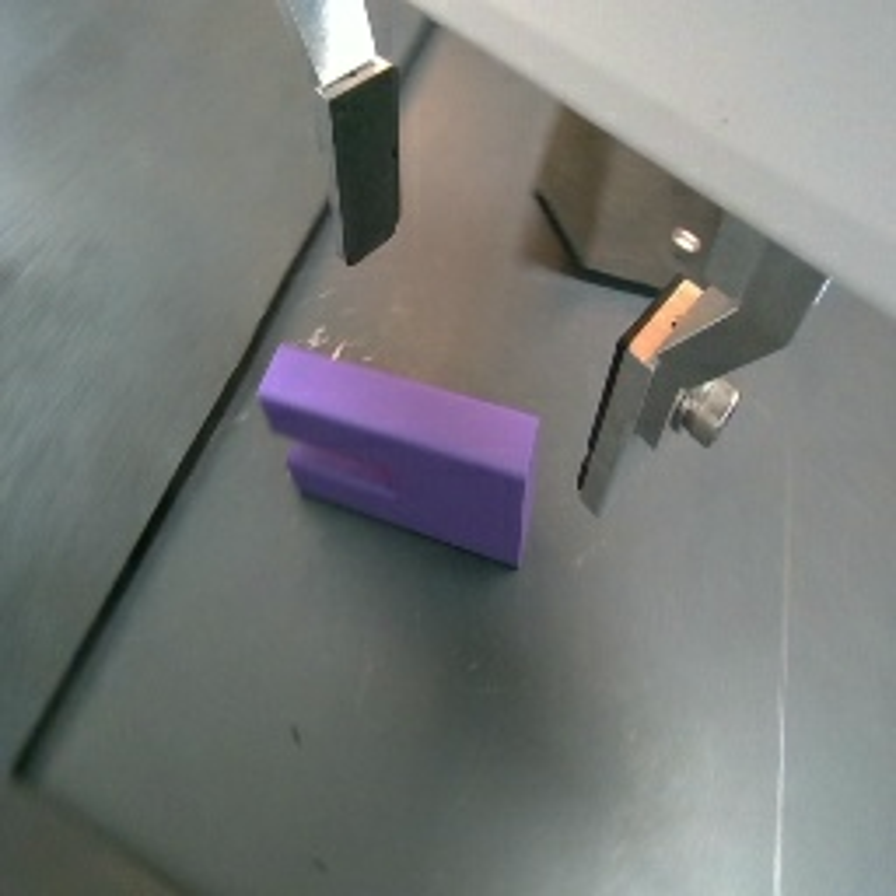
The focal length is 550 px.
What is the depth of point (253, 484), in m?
0.25
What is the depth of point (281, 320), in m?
0.29
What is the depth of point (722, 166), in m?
0.06
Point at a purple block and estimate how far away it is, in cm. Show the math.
Location: (435, 463)
Endpoints: (265, 405), (531, 493)
Apparent size = √((531 - 265)² + (493 - 405)²) = 280 px
True size ≈ 9.8 cm
Distance from the camera = focal length × true size / apparent size = 550 × 9.8 / 280 = 19.2 cm
